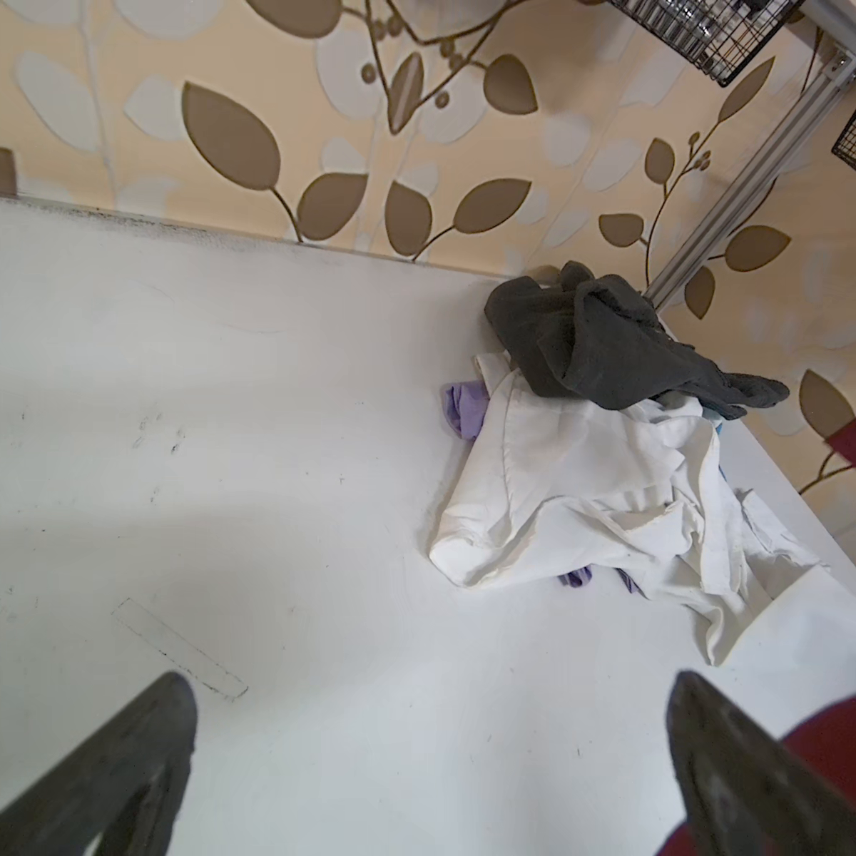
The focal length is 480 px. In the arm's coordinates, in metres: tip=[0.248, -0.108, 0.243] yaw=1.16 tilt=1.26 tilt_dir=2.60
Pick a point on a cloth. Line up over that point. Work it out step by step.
Cloth: pixel (585, 486)
Where the gripper would land: (261, 839)
Offset right in the picture ≈ 0.228 m
Offset up in the picture ≈ 0.240 m
Picture right, in the arm's axes = (cos(yaw), sin(yaw)) = (cos(1.16), sin(1.16)) = (0.399, 0.917)
Picture up, in the arm's axes = (-sin(yaw), cos(yaw)) = (-0.917, 0.399)
Move = offset right × picture right + offset up × picture up = 0.228 × (0.399, 0.917) + 0.240 × (-0.917, 0.399) = (-0.129, 0.305) m
Goal = tip + move = (0.248, -0.108) + (-0.129, 0.305) = (0.119, 0.197) m
Distance to move = √((-0.129)² + 0.305²) = 0.331 m
Lined up before the move (within 0.02 m)? 0.331 ≥ 0.02, so no
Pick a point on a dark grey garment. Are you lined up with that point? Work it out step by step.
Dark grey garment: pixel (585, 337)
Where the gripper would land: (261, 839)
Offset right in the picture ≈ 0.194 m
Offset up in the picture ≈ 0.331 m
Picture right, in the arm's axes = (cos(yaw), sin(yaw)) = (cos(1.16), sin(1.16)) = (0.399, 0.917)
Picture up, in the arm's axes = (-sin(yaw), cos(yaw)) = (-0.917, 0.399)
Move = offset right × picture right + offset up × picture up = 0.194 × (0.399, 0.917) + 0.331 × (-0.917, 0.399) = (-0.226, 0.310) m
Goal = tip + move = (0.248, -0.108) + (-0.226, 0.310) = (0.022, 0.202) m
Distance to move = √((-0.226)² + 0.310²) = 0.384 m
Lined up (within 0.02 m)? 0.384 ≥ 0.02, so no
